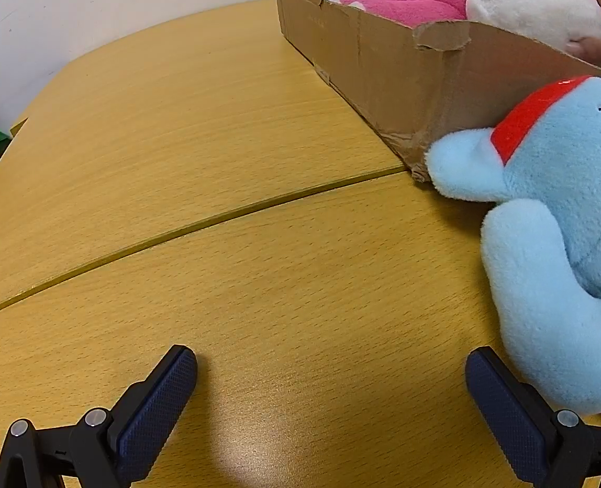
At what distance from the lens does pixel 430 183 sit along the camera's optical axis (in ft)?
0.520

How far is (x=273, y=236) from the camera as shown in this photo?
0.143 metres

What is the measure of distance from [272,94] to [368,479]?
0.824 ft

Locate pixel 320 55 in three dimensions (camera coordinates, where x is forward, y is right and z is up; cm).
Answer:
(23.4, 1.4, 15.8)

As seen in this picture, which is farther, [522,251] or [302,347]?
[302,347]

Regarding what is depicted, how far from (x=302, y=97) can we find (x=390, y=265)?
16.0 centimetres

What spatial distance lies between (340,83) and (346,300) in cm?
17.0

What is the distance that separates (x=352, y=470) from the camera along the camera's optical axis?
8.2cm

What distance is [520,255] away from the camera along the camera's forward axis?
0.272 ft

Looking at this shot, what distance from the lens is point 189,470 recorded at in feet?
0.277

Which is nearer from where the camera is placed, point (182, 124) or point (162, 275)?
point (162, 275)

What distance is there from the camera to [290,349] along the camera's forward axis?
110 mm

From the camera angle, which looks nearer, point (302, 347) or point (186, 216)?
point (302, 347)

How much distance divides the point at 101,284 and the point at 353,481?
13.7cm

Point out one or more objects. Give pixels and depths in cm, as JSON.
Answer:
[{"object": "table", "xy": [253, 459], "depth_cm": 8.7}]

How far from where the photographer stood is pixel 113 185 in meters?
0.181

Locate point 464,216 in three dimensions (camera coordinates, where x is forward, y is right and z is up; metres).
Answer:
(0.143, 0.080, 0.014)

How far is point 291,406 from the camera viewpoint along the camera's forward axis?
9.8 cm
